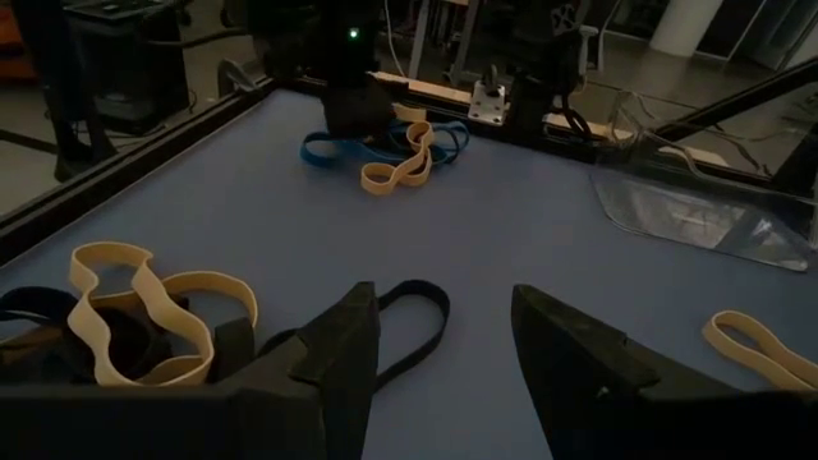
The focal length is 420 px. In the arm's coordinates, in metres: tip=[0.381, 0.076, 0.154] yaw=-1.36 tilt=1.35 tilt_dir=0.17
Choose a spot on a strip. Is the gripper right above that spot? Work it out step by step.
Strip: at (787, 369)
Where the gripper would land: below the image
Gap right in the image ≈ 0.313 m
Gap up in the image ≈ 0.130 m
Image right, in the arm's axes = (cos(yaw), sin(yaw)) = (cos(-1.36), sin(-1.36)) = (0.209, -0.978)
Image up, in the arm's axes = (-sin(yaw), cos(yaw)) = (0.978, 0.209)
Move = gap right × image right + gap up × image up = 0.313 × (0.209, -0.978) + 0.130 × (0.978, 0.209) = (0.193, -0.279) m
New position = tip + move = (0.381, 0.076) + (0.193, -0.279) = (0.574, -0.203) m
Length of the move = √(0.193² + (-0.279)²) = 0.339 m
Lined up (within 0.02 m)? 0.339 ≥ 0.02, so no
